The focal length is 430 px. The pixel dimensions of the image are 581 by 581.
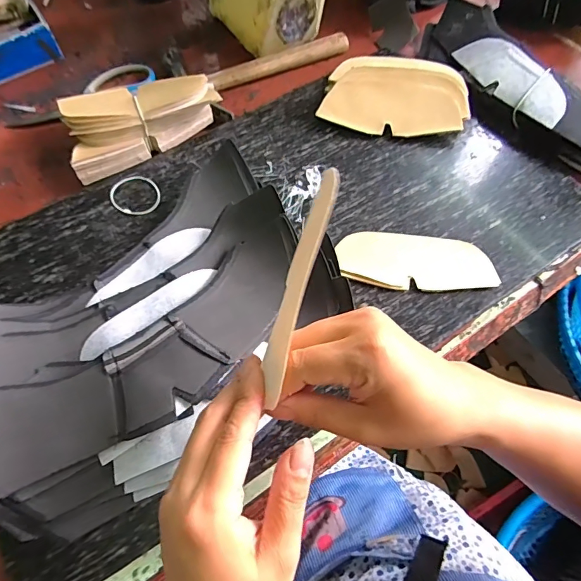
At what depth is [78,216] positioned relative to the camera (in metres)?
0.462

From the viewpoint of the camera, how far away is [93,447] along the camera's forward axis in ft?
1.079

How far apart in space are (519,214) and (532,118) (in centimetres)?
12.5

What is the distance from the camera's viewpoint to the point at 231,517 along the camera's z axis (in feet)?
0.672

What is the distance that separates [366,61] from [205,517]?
525 mm

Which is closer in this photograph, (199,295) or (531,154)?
(199,295)

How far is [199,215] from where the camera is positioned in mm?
433

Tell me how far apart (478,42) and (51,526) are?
69.0 centimetres

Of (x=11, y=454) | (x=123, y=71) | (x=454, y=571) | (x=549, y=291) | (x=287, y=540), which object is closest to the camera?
(x=287, y=540)

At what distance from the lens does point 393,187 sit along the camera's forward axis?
48.0 cm

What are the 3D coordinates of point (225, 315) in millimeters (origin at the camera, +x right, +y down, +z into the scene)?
(-56, 22, 369)

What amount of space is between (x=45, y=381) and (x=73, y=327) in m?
0.050

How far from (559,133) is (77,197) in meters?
0.545

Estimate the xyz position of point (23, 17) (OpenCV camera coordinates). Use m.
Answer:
(-0.348, -0.356, 0.555)

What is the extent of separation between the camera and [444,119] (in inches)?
19.48

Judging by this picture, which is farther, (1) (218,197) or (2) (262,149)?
(2) (262,149)

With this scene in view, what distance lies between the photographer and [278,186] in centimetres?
47.9

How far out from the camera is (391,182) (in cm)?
48.3

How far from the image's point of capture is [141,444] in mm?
332

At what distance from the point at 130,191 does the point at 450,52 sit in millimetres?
448

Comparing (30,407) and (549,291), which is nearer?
(30,407)

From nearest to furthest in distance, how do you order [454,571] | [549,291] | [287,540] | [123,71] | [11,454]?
[287,540], [11,454], [454,571], [549,291], [123,71]

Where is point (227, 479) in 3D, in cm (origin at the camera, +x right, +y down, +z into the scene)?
(-3.1, 9.4, 21.1)
